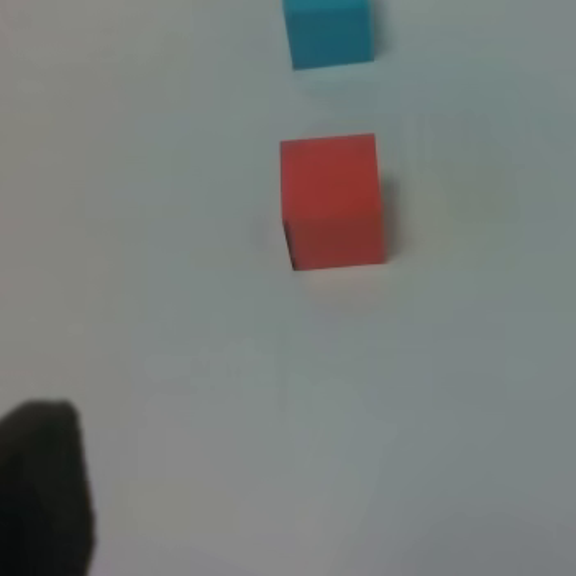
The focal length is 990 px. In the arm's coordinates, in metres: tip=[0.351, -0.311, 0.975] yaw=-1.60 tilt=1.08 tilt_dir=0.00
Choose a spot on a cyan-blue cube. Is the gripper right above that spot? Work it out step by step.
Cyan-blue cube: pixel (325, 5)
Going straight down, the gripper lands: below the image
Offset right in the image ≈ -0.047 m
Offset up in the image ≈ 0.309 m
Image right, in the arm's axes = (cos(yaw), sin(yaw)) = (cos(-1.60), sin(-1.60)) = (-0.029, -1.000)
Image up, in the arm's axes = (-sin(yaw), cos(yaw)) = (1.000, -0.029)
Move = offset right × image right + offset up × image up = -0.047 × (-0.029, -1.000) + 0.309 × (1.000, -0.029) = (0.310, 0.038) m
Goal = tip + move = (0.351, -0.311) + (0.310, 0.038) = (0.661, -0.273) m
Distance to move = √(0.310² + 0.038²) = 0.312 m
Lined up (within 0.02 m)? 0.312 ≥ 0.02, so no
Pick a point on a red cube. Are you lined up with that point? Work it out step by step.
Red cube: pixel (330, 201)
Going straight down, the gripper lands: below the image
Offset right in the image ≈ -0.042 m
Offset up in the image ≈ 0.194 m
Image right, in the arm's axes = (cos(yaw), sin(yaw)) = (cos(-1.60), sin(-1.60)) = (-0.029, -1.000)
Image up, in the arm's axes = (-sin(yaw), cos(yaw)) = (1.000, -0.029)
Move = offset right × image right + offset up × image up = -0.042 × (-0.029, -1.000) + 0.194 × (1.000, -0.029) = (0.195, 0.036) m
Goal = tip + move = (0.351, -0.311) + (0.195, 0.036) = (0.546, -0.275) m
Distance to move = √(0.195² + 0.036²) = 0.198 m
Lined up (within 0.02 m)? 0.198 ≥ 0.02, so no
